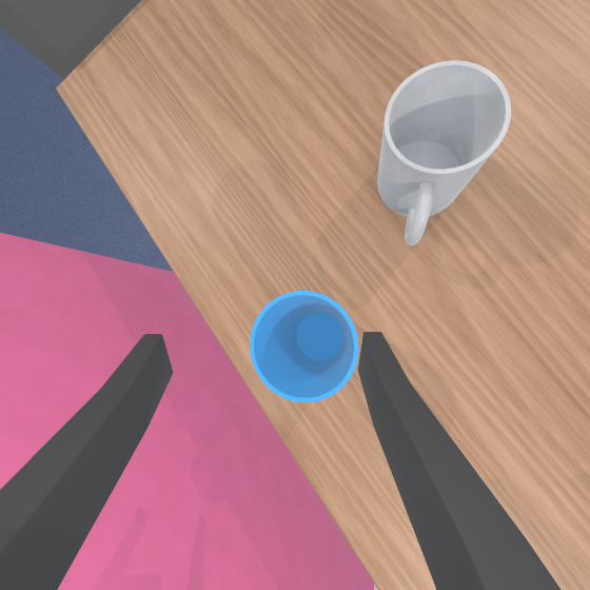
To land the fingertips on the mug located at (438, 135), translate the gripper 5.6 inches to the right, 2.5 inches up and 8.3 inches forward.
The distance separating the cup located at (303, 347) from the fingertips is 7.0 inches.
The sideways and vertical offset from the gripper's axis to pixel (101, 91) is 8.7 inches to the left and 4.2 inches up.
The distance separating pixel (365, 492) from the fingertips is 9.3 inches.
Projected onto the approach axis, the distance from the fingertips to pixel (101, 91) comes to 14.2 inches.
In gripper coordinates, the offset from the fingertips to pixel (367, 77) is 3.5 inches to the right, 4.4 inches up and 10.9 inches forward.
